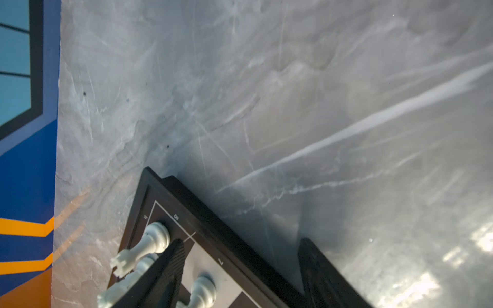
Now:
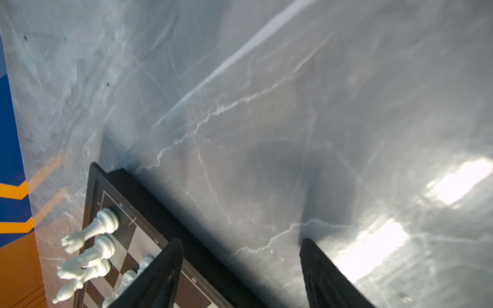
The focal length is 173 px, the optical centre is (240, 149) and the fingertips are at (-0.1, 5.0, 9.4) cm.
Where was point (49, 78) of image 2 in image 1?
[103, 131]
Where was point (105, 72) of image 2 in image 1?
[166, 134]
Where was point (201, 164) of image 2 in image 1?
[267, 238]
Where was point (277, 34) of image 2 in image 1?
[377, 128]
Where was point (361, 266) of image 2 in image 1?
out of view
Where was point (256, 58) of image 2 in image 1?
[349, 147]
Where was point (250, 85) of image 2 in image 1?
[339, 172]
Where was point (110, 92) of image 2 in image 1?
[168, 153]
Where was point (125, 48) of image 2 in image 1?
[193, 117]
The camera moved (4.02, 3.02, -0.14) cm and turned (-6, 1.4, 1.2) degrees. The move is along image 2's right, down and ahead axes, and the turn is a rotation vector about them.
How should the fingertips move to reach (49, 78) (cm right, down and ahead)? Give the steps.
Same point in image 1: (103, 131)
Lens distortion: small
Corrected for the turn = (103, 131) rotated by (6, -1.4, -1.2) degrees = (93, 115)
Disparity in x = 93 − 49 = 44 px
Pixels from centre = 93 − 240 = -147 px
Depth = (focal length × move right − pixels from centre × move ahead) / disparity = (173 × 4.02 − (-147) × (-0.14)) / 44 = (695.46 − 20.58) / 44 = 674.88 / 44 = 15.3 cm
Right of the camera ≈ -17.0 cm
Down from the camera ≈ -5.9 cm
Offset = (right, down, depth) − fingertips = (-17.0, -5.9, 15.3) − (-0.1, 5.0, 9.4) = (-16.9, -10.9, 5.9) cm
Between the fingers? no
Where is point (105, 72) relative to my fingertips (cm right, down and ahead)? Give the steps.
Same point in image 1: (166, 134)
Lens distortion: small
Corrected for the turn = (166, 134) rotated by (6, -1.4, -1.2) degrees = (159, 117)
Disparity in x = 159 − 105 = 54 px
Pixels from centre = 159 − 240 = -81 px
Depth = (focal length × move right − pixels from centre × move ahead) / disparity = (173 × 4.02 − (-81) × (-0.14)) / 54 = (695.46 − 11.34) / 54 = 684.12 / 54 = 12.7 cm
Right of the camera ≈ -10.0 cm
Down from the camera ≈ -5.3 cm
Offset = (right, down, depth) − fingertips = (-10.0, -5.3, 12.7) − (-0.1, 5.0, 9.4) = (-9.9, -10.3, 3.3) cm
Between the fingers? no
